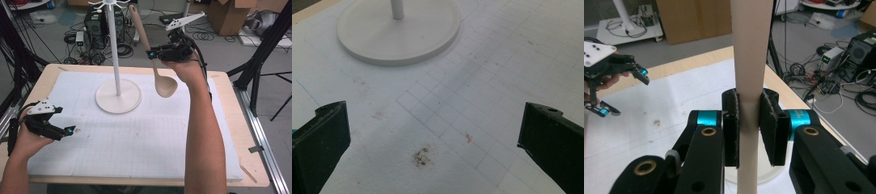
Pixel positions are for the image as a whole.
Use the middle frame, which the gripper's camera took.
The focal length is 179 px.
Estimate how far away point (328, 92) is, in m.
0.244
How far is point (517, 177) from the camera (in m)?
0.174
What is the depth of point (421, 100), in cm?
22.8
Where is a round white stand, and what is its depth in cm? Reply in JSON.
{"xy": [400, 31], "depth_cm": 28.7}
